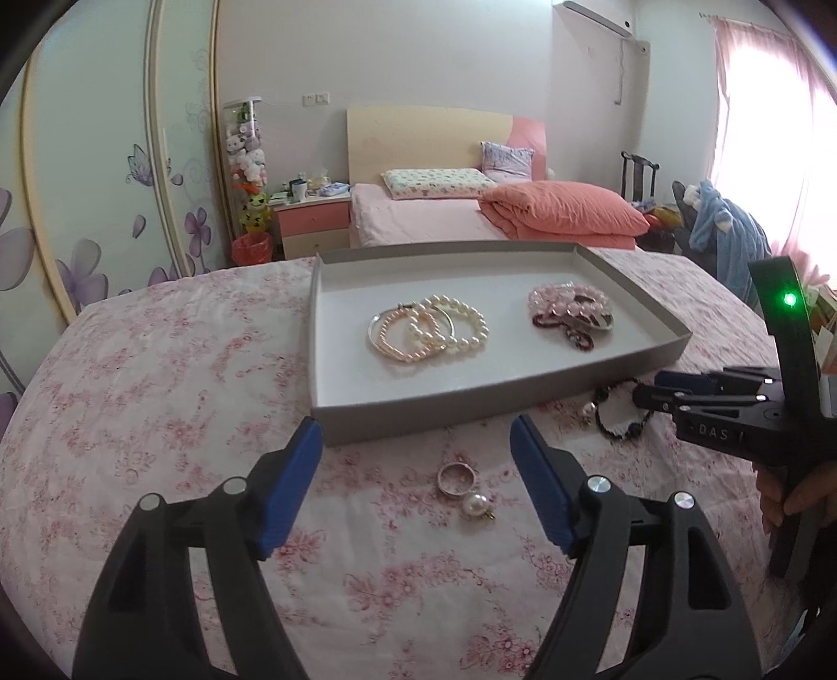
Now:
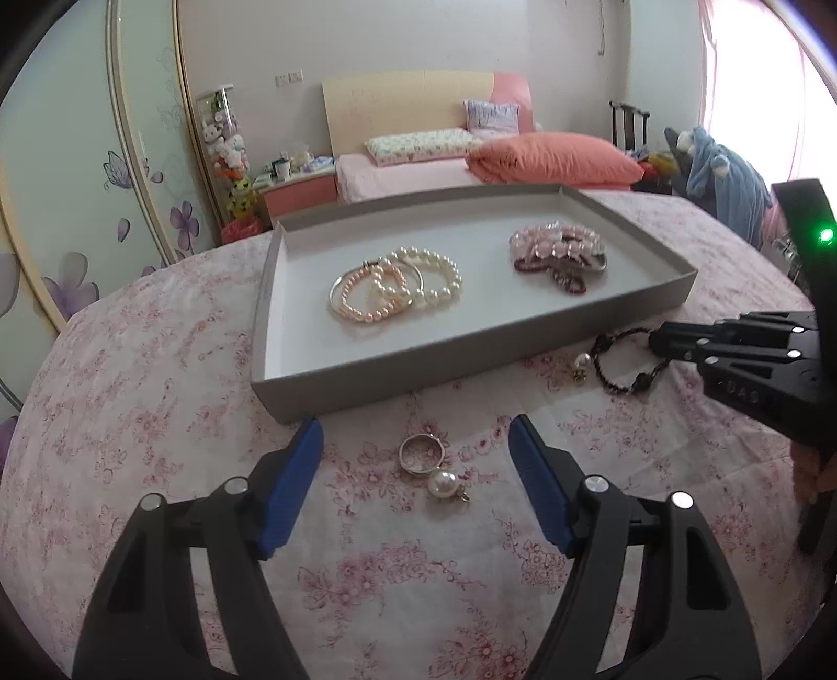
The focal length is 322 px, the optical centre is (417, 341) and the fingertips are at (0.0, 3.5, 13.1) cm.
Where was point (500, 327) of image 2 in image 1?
[522, 379]
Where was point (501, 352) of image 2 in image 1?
[521, 399]
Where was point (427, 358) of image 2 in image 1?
[460, 400]
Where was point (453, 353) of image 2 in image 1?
[482, 398]
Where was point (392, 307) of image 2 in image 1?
[428, 350]
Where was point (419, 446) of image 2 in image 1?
[453, 473]
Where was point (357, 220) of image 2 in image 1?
[390, 261]
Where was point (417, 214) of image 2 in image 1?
[447, 262]
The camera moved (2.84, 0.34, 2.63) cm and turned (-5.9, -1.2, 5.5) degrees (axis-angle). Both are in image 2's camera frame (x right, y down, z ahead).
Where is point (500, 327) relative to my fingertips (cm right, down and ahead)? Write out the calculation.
Match in image 1: (522, 379)
Lens distortion: too large to triangulate
Depth ≈ 15.0 cm
Right of the camera = (x − centre x) × depth / focal length = (500 − 417) × 15.0 / 322 = 3.9 cm
Down from the camera = (y − centre y) × depth / focal length = (327 − 341) × 15.0 / 322 = -0.7 cm
Offset = (right, down, depth) − fingertips = (3.9, -0.7, 15.0) − (0.0, 3.5, 13.1) = (3.9, -4.2, 1.9) cm
If I closed now, would that point be between the fingertips? no
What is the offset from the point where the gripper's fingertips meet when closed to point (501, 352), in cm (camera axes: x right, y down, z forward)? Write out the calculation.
Match in image 1: (521, 399)
Lens distortion: too large to triangulate
Depth ≈ 16.5 cm
Right of the camera = (x − centre x) × depth / focal length = (501 − 417) × 16.5 / 322 = 4.3 cm
Down from the camera = (y − centre y) × depth / focal length = (352 − 341) × 16.5 / 322 = 0.6 cm
Offset = (right, down, depth) − fingertips = (4.3, 0.6, 16.5) − (0.0, 3.5, 13.1) = (4.3, -2.9, 3.4) cm
If I closed now, would that point be between the fingertips? no
